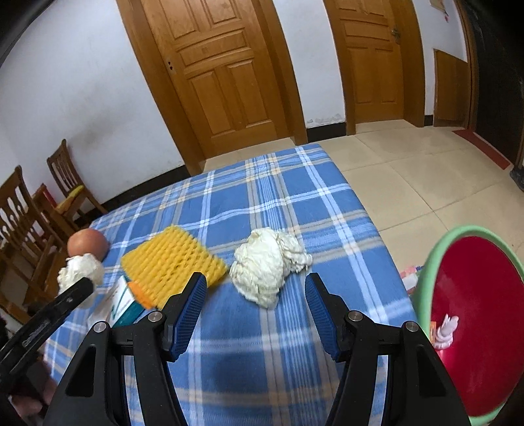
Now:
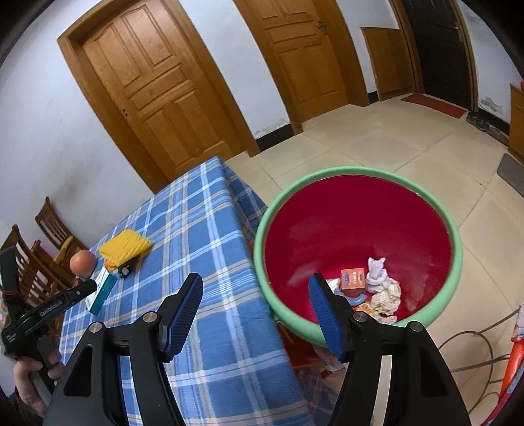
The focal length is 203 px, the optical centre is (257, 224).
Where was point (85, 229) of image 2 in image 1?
[99, 181]
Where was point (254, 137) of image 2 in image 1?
[306, 125]
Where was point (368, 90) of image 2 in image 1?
[426, 112]
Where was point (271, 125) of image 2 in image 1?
[327, 118]
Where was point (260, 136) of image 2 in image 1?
[313, 126]
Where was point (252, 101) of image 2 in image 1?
[313, 87]
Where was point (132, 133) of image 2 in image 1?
[173, 89]
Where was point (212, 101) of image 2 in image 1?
[269, 75]
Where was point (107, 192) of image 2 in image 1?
[132, 146]
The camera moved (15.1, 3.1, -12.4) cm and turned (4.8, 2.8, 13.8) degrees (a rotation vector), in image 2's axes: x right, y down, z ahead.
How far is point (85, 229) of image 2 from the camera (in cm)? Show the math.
Match in image 1: (99, 181)
Lens distortion: too large to triangulate
Depth ≈ 147.5 cm
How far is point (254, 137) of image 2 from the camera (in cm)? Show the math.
Match in image 1: (306, 125)
Lens distortion: too large to triangulate
Depth ≈ 157.9 cm
